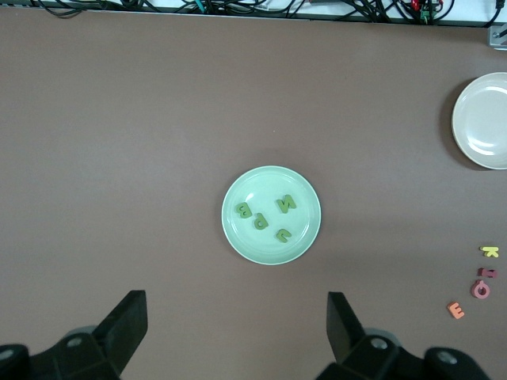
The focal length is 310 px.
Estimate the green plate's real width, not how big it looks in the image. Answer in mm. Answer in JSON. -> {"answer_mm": 199}
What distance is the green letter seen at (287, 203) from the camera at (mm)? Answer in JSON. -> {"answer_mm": 637}
